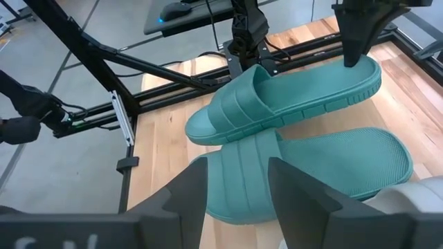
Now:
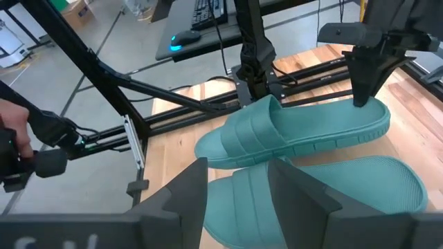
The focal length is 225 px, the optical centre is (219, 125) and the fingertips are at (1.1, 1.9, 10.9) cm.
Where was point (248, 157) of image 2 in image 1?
[237, 131]
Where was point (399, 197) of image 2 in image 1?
[386, 168]
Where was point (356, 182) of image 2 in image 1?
[345, 153]
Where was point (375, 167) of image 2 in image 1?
[364, 138]
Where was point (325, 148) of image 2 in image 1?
[314, 114]
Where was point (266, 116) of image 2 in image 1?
[250, 86]
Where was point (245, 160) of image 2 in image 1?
[234, 134]
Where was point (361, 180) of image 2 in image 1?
[350, 151]
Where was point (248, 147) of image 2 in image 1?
[235, 121]
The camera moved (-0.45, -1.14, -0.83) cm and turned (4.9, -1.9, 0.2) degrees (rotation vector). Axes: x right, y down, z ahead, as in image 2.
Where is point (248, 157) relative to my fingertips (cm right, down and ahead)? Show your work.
Same point in image 1: (237, 131)
Lens distortion: small
Without the rotation = (237, 131) rotated by (-4.9, 1.9, -0.2) degrees = (245, 150)
Disparity in y = 150 - 157 = -7 px, too small to triangulate
Depth ≈ 33.0 cm
Right of the camera = (x - centre x) * depth / focal length = (248 - 219) * 33.0 / 225 = 4.3 cm
Down from the camera = (y - centre y) * depth / focal length = (157 - 125) * 33.0 / 225 = 4.7 cm
Offset = (right, down, depth) - fingertips = (4.3, 4.7, 33.0) - (1.1, 1.9, 10.9) = (3.2, 2.8, 22.1) cm
Between the fingers? no
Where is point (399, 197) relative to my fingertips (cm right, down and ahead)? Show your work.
Same point in image 1: (386, 168)
Lens distortion: small
Without the rotation = (386, 168) rotated by (-4.9, 1.9, -0.2) degrees = (402, 189)
Disparity in y = 189 - 197 = -8 px, too small to triangulate
Depth ≈ 24.2 cm
Right of the camera ≈ 19.7 cm
Down from the camera ≈ 7.8 cm
Offset = (right, down, depth) - fingertips = (19.7, 7.8, 24.2) - (1.1, 1.9, 10.9) = (18.6, 5.9, 13.3) cm
Between the fingers? no
